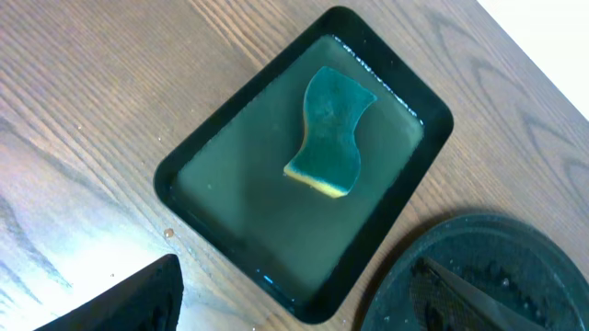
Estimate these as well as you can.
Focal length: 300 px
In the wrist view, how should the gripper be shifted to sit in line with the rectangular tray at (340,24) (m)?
It needs 0.048 meters to the right and 0.068 meters up.
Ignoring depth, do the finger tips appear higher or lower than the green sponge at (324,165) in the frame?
In the frame, the finger tips appear lower than the green sponge at (324,165).
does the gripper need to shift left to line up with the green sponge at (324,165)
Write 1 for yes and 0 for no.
0
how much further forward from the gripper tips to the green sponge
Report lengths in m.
Roughly 0.180 meters ahead of the tips.
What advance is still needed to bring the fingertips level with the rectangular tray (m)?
Roughly 0.291 meters ahead of the tips.
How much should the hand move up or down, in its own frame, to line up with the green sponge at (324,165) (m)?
The up/down offset of the green sponge at (324,165) from the tool axis, in the gripper frame, is 0.050 meters down.
